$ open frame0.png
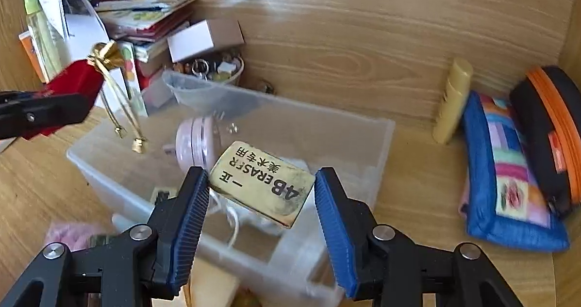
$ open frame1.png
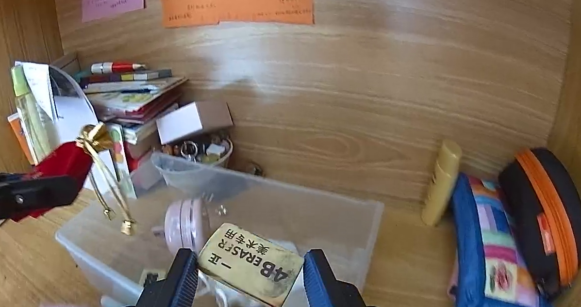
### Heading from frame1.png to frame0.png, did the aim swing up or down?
Down.

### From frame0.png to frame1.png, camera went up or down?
Up.

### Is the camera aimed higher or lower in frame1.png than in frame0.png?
Higher.

